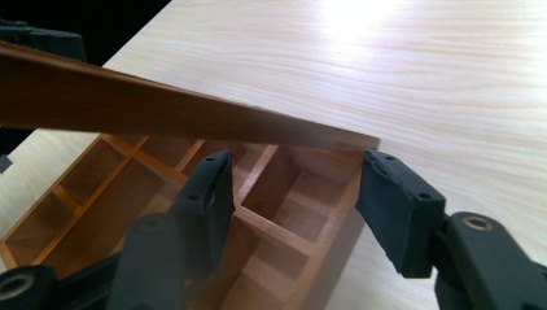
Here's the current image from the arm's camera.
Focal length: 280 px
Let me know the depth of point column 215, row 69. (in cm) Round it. 38 centimetres.
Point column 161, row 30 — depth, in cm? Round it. 51 centimetres.
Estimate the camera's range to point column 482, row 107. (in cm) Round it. 22 centimetres.
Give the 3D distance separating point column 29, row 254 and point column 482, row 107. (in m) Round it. 0.38 metres.
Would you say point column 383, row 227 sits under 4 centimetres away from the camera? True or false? False.
